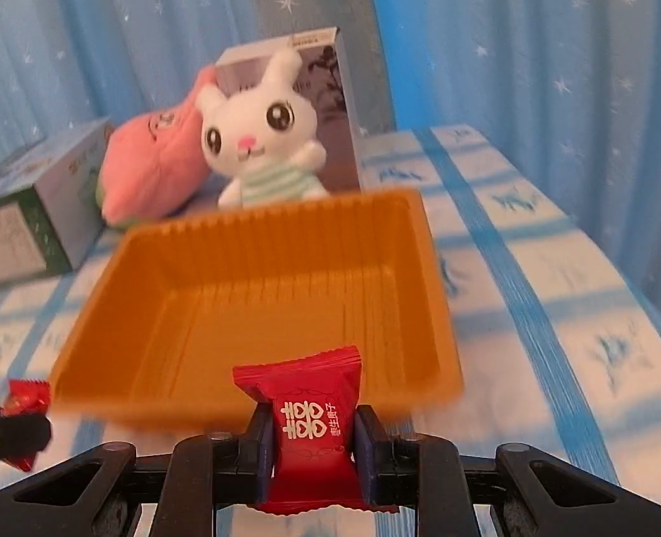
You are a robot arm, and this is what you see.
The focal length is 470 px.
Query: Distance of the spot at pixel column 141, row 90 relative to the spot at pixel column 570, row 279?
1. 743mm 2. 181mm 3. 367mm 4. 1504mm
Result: 1
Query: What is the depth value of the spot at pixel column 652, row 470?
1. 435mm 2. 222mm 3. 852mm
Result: 2
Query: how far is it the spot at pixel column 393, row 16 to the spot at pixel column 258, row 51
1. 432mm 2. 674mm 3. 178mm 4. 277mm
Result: 4
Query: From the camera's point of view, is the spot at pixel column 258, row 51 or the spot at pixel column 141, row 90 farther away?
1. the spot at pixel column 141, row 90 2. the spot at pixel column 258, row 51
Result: 1
